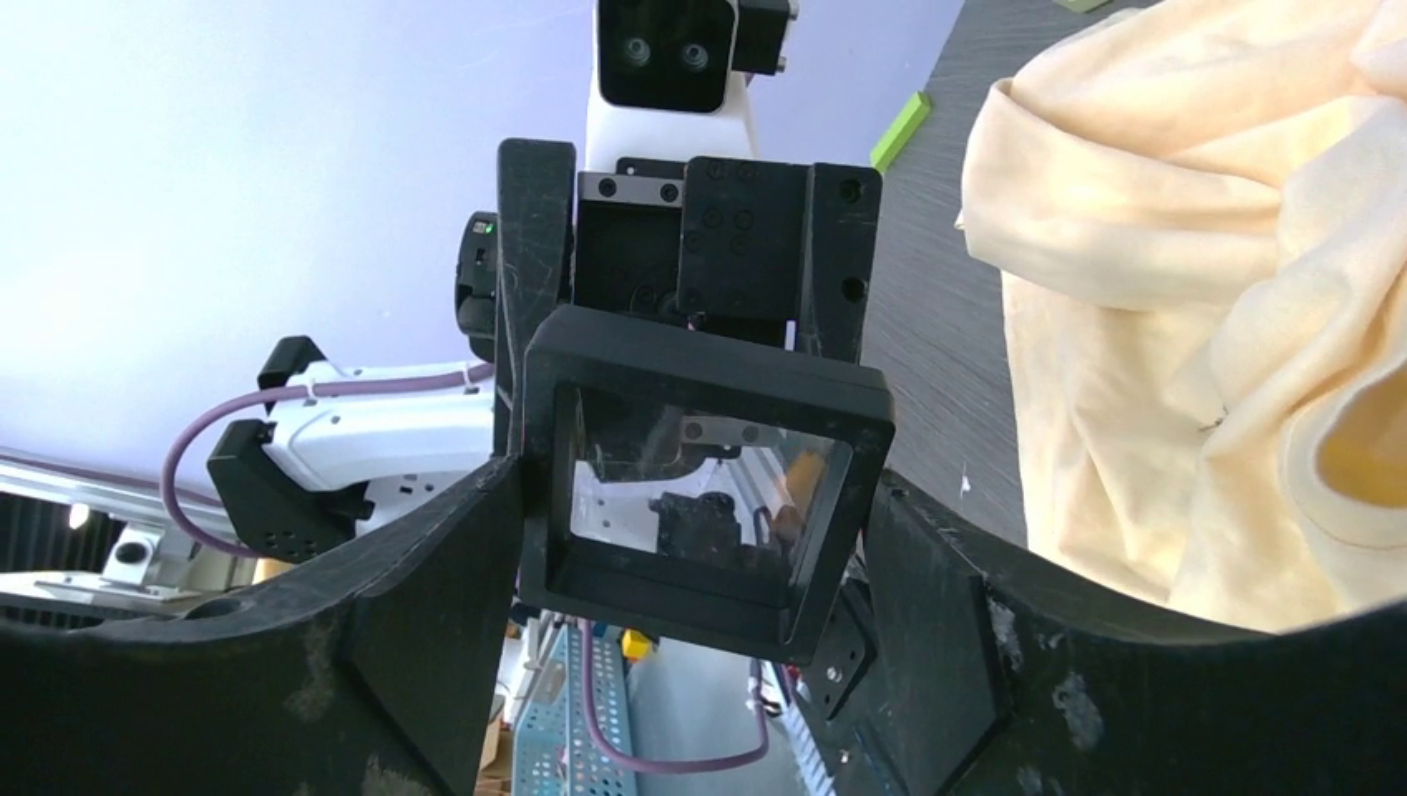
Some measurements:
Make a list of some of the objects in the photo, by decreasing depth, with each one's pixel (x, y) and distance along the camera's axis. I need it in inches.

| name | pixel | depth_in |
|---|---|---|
| green block | [916, 110] | 25.2 |
| cream cloth | [1192, 214] | 11.7 |

